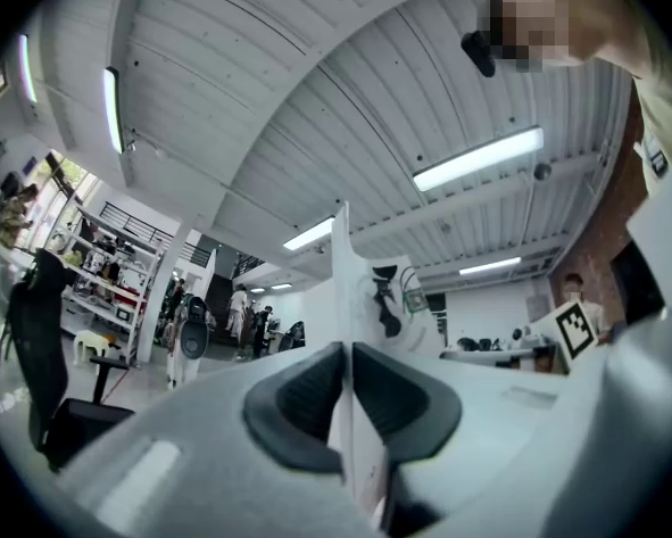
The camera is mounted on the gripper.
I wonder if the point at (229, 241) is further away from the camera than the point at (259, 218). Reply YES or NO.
YES

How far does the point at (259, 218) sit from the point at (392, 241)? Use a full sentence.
The actual distance between the point at (392, 241) and the point at (259, 218) is close to 2.49 m.

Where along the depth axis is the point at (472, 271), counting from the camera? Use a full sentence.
The camera is separated from the point at (472, 271) by 2.92 m.

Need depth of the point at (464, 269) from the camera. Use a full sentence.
From the look of it, the point at (464, 269) is 2.98 m from the camera.

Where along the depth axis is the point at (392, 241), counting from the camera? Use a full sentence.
The camera sees the point at (392, 241) at a depth of 3.10 m.

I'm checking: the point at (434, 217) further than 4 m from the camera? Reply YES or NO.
NO

